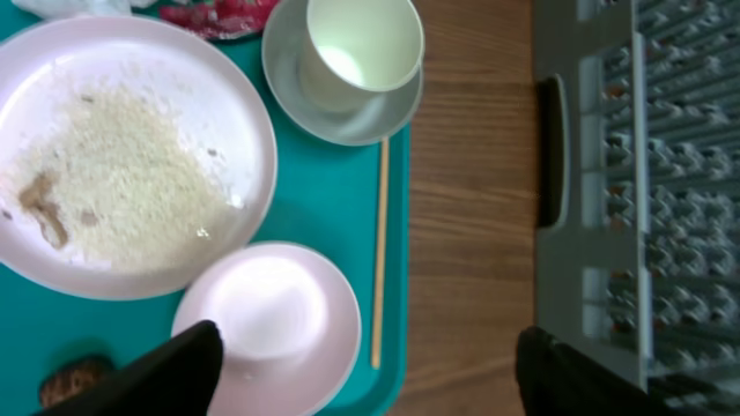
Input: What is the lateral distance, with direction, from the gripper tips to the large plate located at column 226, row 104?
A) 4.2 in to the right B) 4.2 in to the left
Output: B) 4.2 in to the left
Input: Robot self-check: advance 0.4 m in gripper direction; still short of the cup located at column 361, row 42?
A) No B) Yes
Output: A) No
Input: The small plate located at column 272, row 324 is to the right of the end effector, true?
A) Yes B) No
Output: B) No
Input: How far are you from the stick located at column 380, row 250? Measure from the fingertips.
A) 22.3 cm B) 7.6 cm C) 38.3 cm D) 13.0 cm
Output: A) 22.3 cm
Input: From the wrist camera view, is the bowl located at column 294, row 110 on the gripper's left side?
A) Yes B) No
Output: A) Yes
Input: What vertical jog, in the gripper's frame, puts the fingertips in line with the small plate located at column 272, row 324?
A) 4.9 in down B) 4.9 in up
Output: A) 4.9 in down
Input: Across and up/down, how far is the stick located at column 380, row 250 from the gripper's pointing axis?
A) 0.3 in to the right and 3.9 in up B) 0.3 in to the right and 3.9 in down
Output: B) 0.3 in to the right and 3.9 in down
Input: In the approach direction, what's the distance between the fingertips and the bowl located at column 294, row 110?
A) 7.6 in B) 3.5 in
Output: A) 7.6 in
